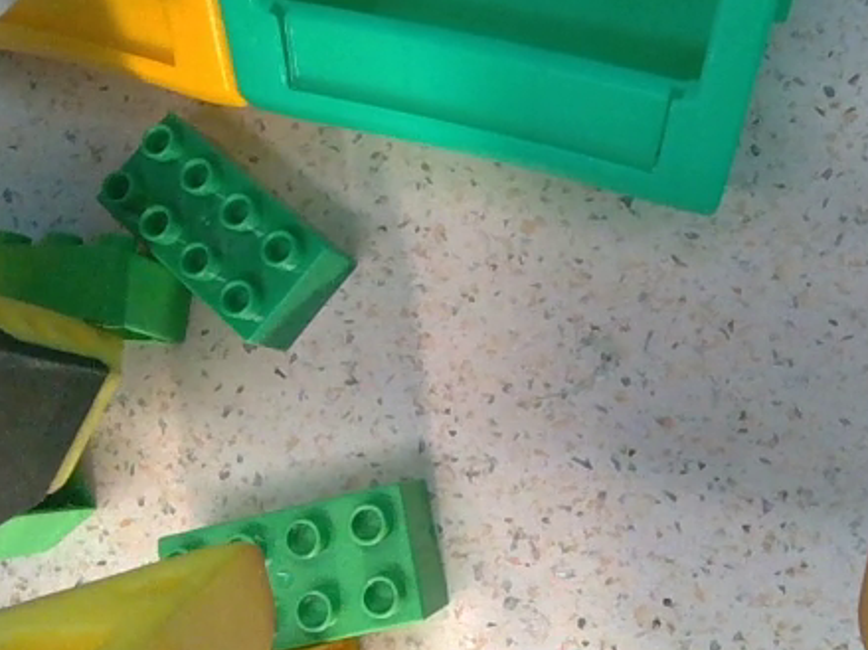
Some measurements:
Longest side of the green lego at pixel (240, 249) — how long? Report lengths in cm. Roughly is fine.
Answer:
7 cm.
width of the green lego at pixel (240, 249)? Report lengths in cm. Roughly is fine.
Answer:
3 cm.
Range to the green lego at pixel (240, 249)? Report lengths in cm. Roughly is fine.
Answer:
20 cm.
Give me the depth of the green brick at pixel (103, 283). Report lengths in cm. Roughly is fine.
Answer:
19 cm.
